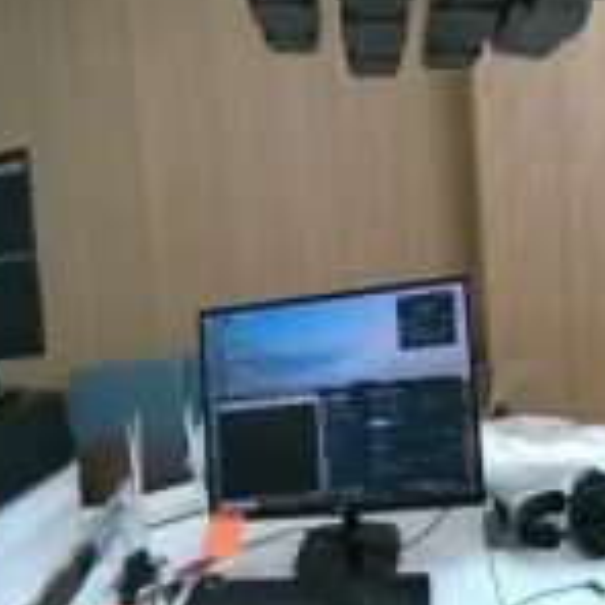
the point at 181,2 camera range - 2.74m
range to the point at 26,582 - 1.21m
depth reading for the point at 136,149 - 2.80m
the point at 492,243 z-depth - 2.52m
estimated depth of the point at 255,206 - 2.78m
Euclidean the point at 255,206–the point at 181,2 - 0.82m
